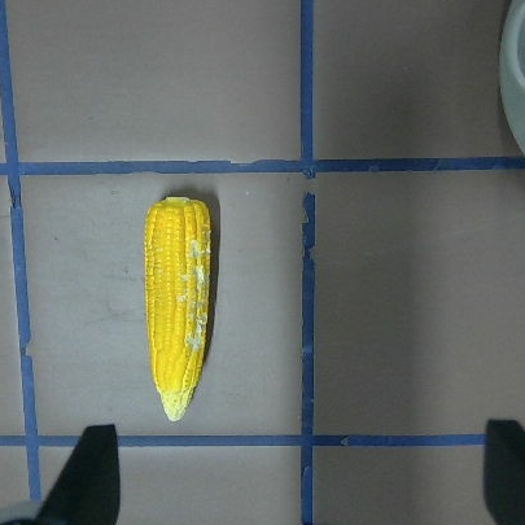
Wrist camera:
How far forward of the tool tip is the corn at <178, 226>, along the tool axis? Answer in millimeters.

I'd say 291 millimeters.

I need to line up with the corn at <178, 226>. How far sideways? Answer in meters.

Probably 0.066 meters left.

